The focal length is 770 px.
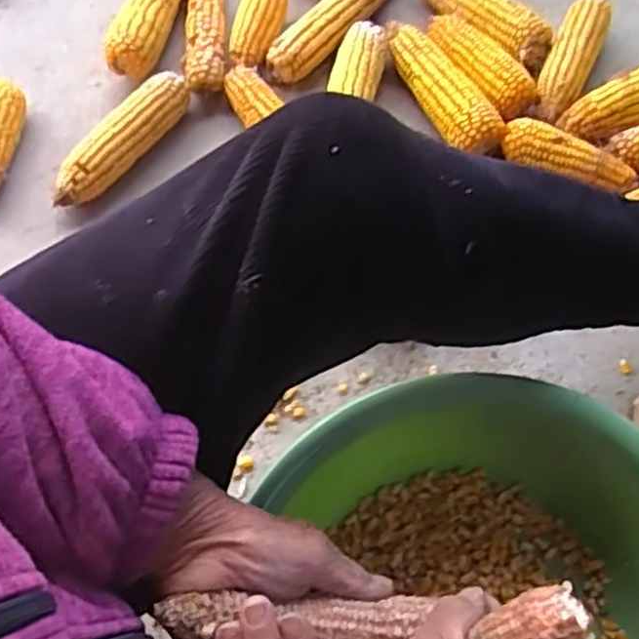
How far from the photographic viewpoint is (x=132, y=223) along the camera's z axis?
39.0cm

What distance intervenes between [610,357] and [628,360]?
16 mm

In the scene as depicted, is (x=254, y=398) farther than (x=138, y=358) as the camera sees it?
Yes

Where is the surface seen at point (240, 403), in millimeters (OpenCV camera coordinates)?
(-43, 46, 419)

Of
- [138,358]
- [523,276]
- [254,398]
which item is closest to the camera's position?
[138,358]

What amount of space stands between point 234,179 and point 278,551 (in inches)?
7.20

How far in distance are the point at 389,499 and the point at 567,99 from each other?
0.424 metres

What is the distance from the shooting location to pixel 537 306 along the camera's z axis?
52.7cm

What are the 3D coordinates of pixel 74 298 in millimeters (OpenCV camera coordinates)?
(-118, -10, 378)

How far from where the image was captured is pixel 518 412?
553mm

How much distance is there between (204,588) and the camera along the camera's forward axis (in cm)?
37.5

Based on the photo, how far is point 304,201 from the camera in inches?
14.49

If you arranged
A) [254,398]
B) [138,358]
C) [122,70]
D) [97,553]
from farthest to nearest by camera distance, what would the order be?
[122,70] > [254,398] > [138,358] > [97,553]

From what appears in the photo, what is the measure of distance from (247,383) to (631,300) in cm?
30.8

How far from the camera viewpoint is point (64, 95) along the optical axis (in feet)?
2.685

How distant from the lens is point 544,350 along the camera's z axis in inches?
26.90

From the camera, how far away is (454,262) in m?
0.427

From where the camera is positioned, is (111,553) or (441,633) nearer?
(111,553)

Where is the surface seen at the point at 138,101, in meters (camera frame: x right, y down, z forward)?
(-0.174, -0.209, 0.756)

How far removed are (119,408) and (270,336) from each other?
3.47 inches

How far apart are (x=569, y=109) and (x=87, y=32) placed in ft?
1.675

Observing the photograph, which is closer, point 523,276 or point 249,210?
point 249,210

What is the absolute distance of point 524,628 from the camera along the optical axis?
1.165 feet
